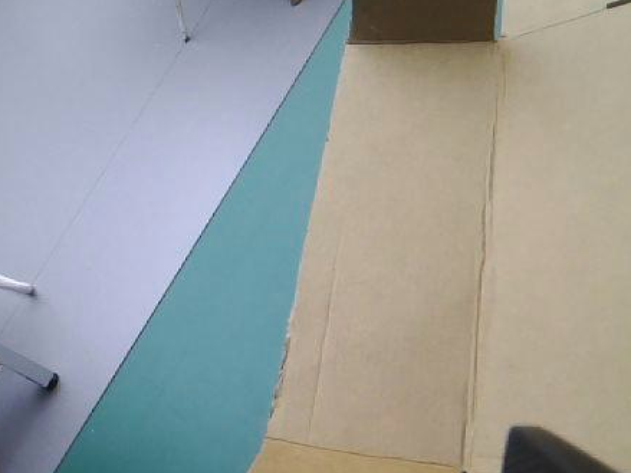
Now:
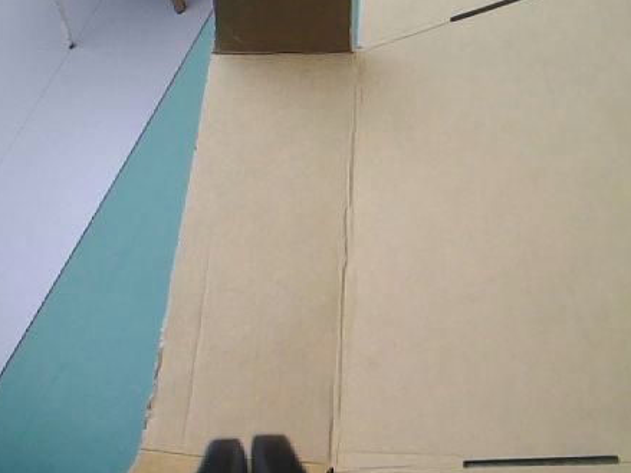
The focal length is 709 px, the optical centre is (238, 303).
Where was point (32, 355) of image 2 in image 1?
[156, 340]
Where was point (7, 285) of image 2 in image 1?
[118, 272]
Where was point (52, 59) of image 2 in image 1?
[167, 54]
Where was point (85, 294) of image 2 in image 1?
[209, 282]
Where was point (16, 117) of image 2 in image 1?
[132, 109]
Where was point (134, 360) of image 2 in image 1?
[257, 350]
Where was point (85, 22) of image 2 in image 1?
[201, 15]
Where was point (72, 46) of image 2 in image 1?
[187, 40]
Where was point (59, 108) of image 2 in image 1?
[173, 100]
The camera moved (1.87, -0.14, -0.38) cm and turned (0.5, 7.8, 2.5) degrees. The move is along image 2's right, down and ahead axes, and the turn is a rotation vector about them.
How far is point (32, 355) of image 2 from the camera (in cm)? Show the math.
In image 1: (156, 340)
Lens distortion: small
Corrected for the turn = (156, 340) rotated by (-0.5, -7.8, -2.5) degrees = (58, 353)
Parallax in x = 58 - 32 = 26 px
Pixels from centre = 58 - 238 = -180 px
Depth = (focal length · move right - pixels from centre · move ahead) / parallax = (709 · 1.87 - (-180) · (-0.38)) / 26 = (1325.83 - 68.4) / 26 = 1257.43 / 26 = 48.4 cm
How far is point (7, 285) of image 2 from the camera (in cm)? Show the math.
In image 1: (118, 272)
Lens distortion: small
Corrected for the turn = (118, 272) rotated by (-0.5, -7.8, -2.5) degrees = (15, 285)
Parallax in x = 15 - 7 = 8 px, too small to triangulate
Depth ≈ 197.6 cm
